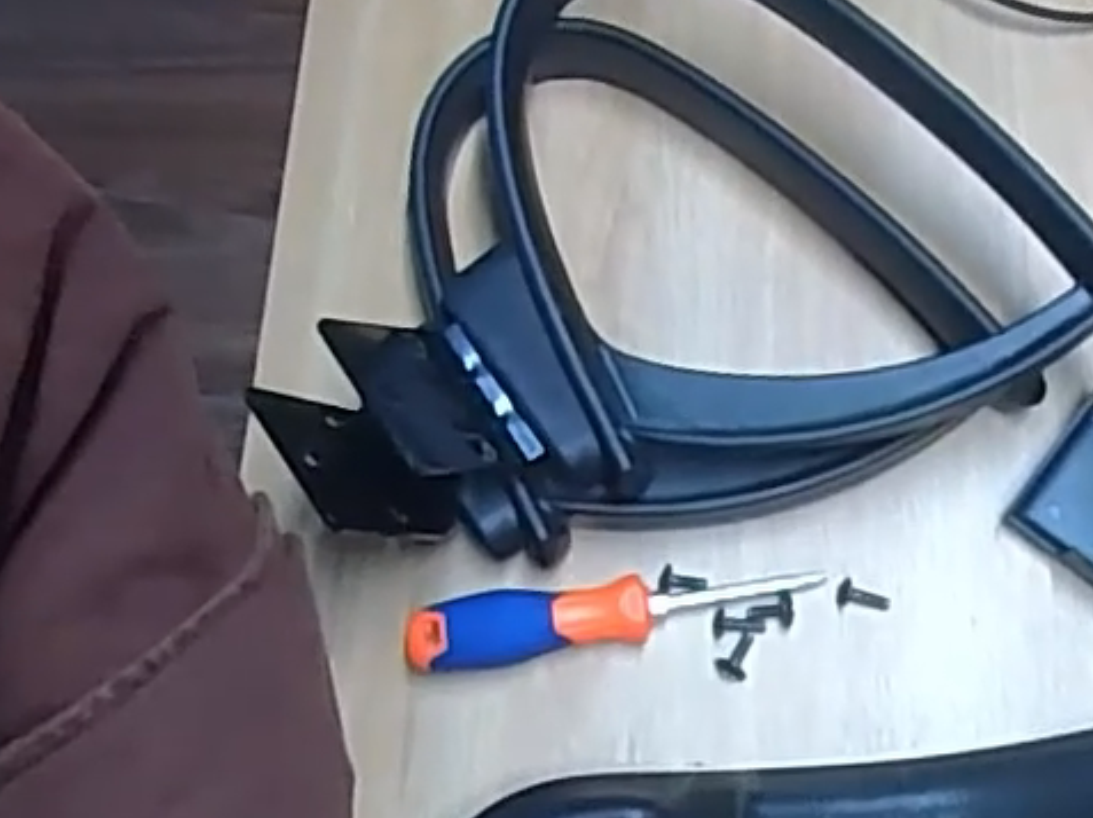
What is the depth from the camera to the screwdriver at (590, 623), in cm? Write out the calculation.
Edge pixels: (402, 650), (829, 578)
Actual size across the line of sight ≈ 19.1 cm
Apparent size = √((829 − 402)² + (650 − 578)²) = 433 px
Focal length ≈ 1320 px
Depth = focal length × actual size / apparent size = 1320 × 19.1 / 433 = 58.2 cm
